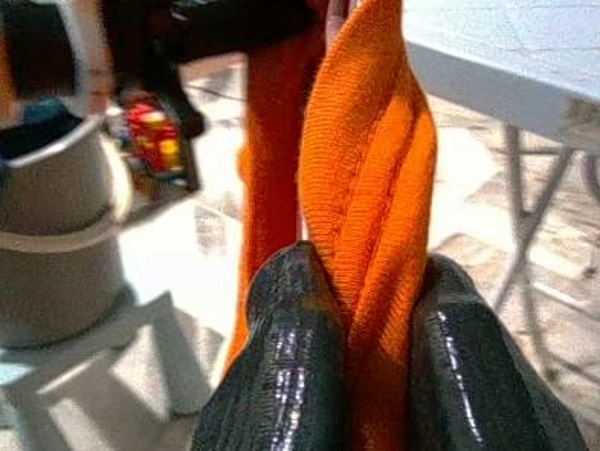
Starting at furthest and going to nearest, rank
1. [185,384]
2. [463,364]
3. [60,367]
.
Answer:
1. [185,384]
2. [60,367]
3. [463,364]

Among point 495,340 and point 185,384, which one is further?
point 185,384

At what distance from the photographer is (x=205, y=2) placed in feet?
0.807

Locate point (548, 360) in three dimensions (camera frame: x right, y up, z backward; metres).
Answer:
(0.471, -0.254, -1.140)

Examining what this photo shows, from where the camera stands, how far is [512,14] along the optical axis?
58.5cm

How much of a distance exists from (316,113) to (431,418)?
4.5 centimetres

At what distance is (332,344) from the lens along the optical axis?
66mm

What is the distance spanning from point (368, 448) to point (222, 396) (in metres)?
0.018

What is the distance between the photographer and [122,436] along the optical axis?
1.048m

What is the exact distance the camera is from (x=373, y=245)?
0.263 ft

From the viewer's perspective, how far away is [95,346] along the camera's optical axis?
2.971 feet

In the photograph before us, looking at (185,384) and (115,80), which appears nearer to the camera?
(115,80)

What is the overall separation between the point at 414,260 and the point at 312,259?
0.013 meters

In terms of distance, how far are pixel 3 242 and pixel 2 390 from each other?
0.240 metres

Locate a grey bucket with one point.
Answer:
(58, 245)

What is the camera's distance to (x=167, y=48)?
0.250 meters

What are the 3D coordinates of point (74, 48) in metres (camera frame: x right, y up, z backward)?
(-0.084, 0.065, -0.237)

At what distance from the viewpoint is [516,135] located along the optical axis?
829 millimetres
